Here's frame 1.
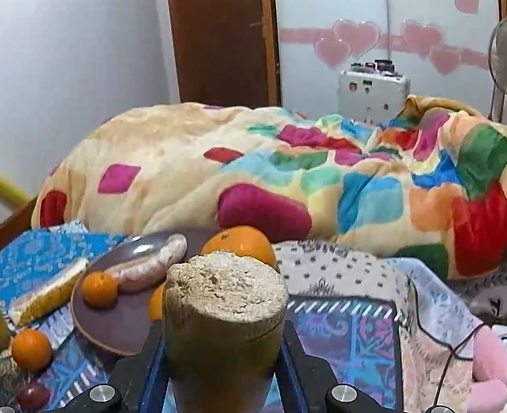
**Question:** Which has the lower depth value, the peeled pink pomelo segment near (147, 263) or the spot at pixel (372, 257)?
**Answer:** the peeled pink pomelo segment near (147, 263)

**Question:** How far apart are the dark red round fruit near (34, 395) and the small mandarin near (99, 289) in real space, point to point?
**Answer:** 4.4 inches

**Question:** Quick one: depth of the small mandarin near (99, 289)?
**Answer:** 10.4 inches

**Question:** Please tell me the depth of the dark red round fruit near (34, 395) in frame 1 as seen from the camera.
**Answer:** 6.8 inches

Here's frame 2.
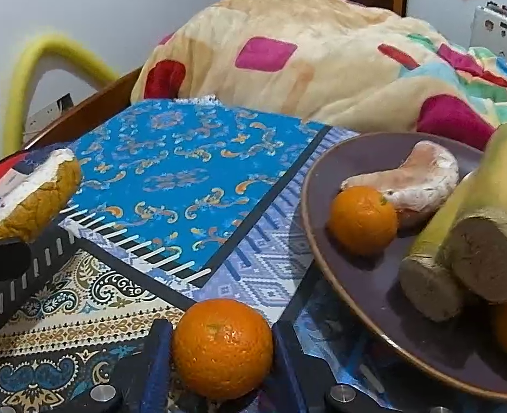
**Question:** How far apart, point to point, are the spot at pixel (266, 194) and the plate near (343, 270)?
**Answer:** 3.2 inches

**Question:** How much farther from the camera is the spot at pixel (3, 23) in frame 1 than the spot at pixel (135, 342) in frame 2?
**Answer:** 35.9 inches

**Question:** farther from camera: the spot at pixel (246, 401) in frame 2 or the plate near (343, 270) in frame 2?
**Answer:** the plate near (343, 270) in frame 2

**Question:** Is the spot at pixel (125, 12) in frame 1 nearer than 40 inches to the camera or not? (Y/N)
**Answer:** N

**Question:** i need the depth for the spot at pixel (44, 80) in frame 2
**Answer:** 38.7 inches

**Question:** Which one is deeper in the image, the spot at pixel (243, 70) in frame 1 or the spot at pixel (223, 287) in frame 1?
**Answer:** the spot at pixel (243, 70) in frame 1

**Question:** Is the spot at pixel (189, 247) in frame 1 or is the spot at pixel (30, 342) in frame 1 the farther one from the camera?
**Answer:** the spot at pixel (189, 247) in frame 1

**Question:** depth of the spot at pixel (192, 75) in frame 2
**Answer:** 22.9 inches

